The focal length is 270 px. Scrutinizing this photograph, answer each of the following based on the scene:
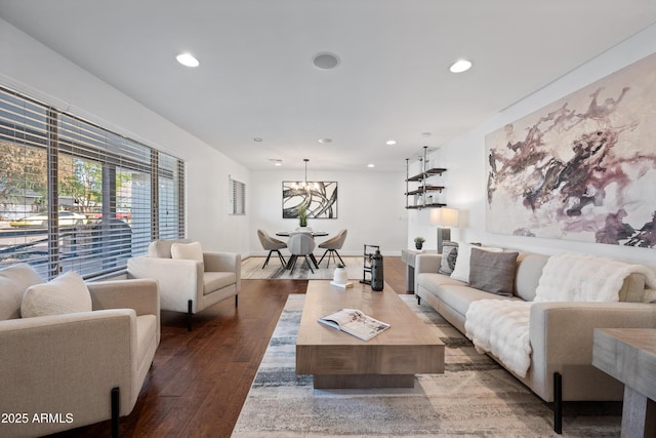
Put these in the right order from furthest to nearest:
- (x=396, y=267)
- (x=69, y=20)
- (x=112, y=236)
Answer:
1. (x=396, y=267)
2. (x=112, y=236)
3. (x=69, y=20)

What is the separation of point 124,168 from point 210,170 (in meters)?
1.94

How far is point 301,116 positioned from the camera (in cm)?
325

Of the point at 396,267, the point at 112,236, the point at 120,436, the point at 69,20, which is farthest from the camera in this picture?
the point at 396,267

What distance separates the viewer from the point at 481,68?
2182 mm

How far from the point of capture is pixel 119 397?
1288 millimetres

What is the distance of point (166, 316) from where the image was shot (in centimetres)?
307

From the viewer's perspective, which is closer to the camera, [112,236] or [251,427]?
[251,427]

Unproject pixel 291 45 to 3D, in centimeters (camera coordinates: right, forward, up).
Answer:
(-26, 190, 123)

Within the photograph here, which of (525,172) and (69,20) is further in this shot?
(525,172)

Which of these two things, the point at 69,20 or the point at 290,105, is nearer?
the point at 69,20

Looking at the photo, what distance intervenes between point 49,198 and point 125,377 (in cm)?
162

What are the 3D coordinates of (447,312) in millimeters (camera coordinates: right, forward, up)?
(1126, 2537, -879)

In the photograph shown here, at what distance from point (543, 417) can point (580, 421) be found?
0.61 ft

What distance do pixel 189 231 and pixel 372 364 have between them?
355cm

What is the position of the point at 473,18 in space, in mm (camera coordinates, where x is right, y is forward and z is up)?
(881, 1635, 1214)

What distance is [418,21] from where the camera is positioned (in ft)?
5.46

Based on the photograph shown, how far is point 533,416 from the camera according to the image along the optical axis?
1.51 meters

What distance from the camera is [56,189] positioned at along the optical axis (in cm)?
207

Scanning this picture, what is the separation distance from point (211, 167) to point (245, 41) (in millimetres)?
3317

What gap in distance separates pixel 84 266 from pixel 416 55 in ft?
10.7

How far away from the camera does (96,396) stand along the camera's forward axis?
1254mm

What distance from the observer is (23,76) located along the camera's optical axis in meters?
1.81
